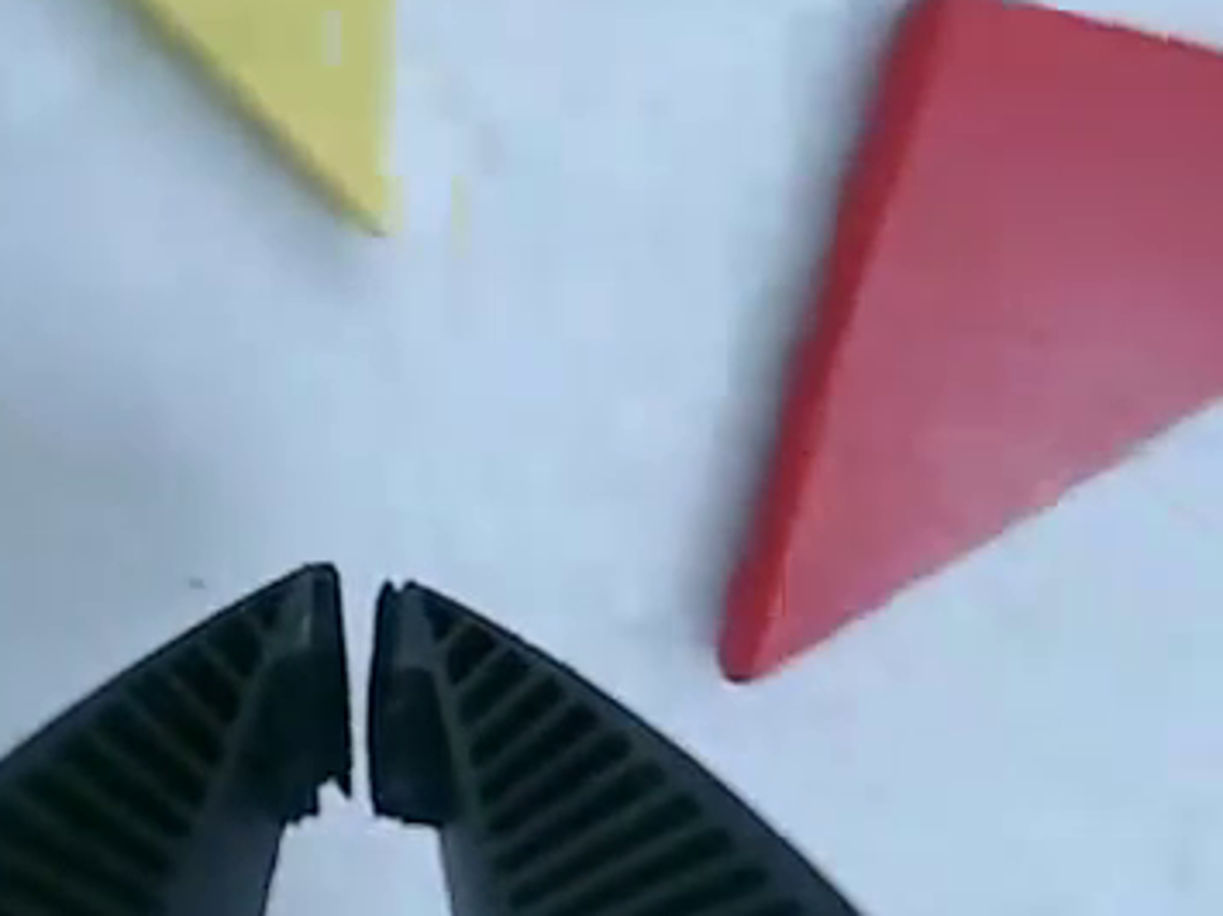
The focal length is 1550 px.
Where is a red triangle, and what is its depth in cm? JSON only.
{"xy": [1086, 294], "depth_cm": 15.4}
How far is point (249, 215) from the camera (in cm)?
15.0
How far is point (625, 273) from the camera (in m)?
0.155
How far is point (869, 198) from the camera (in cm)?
15.3
